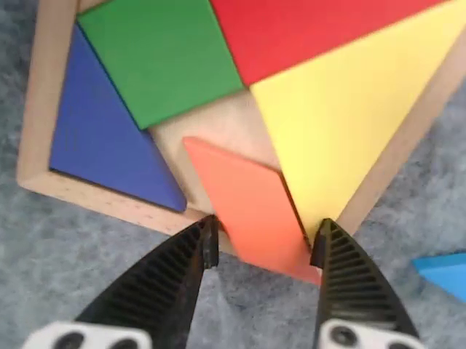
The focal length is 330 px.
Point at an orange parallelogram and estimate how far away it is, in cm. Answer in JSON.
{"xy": [243, 196], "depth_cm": 12.8}
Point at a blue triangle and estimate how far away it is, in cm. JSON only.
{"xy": [101, 139], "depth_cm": 11.8}
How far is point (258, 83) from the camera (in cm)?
10.9
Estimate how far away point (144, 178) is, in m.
0.124
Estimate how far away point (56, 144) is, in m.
0.119
